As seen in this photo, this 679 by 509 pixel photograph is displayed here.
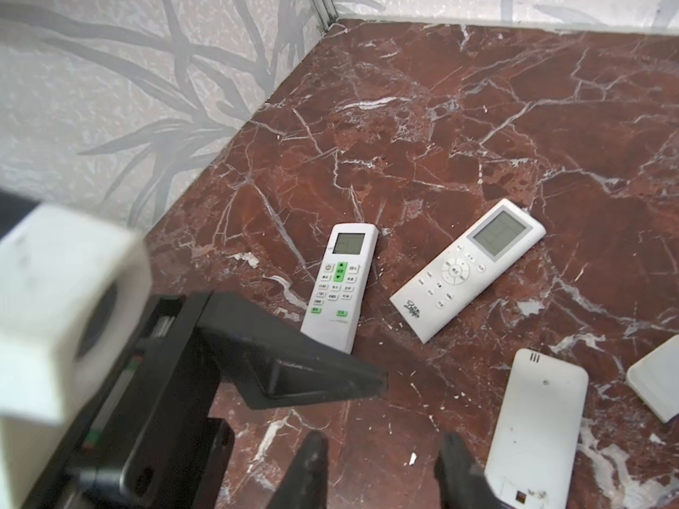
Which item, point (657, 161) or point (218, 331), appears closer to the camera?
point (218, 331)

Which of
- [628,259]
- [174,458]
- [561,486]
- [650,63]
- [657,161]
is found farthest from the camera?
[650,63]

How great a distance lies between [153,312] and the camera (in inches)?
6.32

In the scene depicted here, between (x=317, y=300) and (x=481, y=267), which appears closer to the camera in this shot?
(x=481, y=267)

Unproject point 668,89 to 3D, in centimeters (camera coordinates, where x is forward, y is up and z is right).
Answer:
(35.1, 16.7, 35.6)

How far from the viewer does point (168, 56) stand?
620 millimetres

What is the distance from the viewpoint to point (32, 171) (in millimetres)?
565

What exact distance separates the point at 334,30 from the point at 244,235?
44.4 centimetres

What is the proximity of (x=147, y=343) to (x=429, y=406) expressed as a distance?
0.24 meters

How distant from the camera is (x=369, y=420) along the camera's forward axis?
12.94 inches

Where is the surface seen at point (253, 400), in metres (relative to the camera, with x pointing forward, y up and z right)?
(0.187, -0.067, -0.041)

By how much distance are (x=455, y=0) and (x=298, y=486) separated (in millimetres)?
692

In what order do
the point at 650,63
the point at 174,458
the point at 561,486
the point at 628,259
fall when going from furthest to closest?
1. the point at 650,63
2. the point at 628,259
3. the point at 561,486
4. the point at 174,458

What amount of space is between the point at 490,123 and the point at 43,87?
60.3cm

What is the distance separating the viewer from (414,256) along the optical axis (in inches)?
15.27

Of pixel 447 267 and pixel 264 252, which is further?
pixel 264 252

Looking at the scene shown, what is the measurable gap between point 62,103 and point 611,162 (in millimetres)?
713

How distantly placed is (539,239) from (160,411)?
1.096 feet

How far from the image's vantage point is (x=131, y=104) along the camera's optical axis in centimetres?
61.2

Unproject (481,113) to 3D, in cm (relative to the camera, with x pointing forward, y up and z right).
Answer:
(44.6, 17.1, 18.4)

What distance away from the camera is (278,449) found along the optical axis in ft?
1.16

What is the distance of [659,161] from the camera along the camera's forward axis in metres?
0.32

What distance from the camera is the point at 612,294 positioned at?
11.36 inches
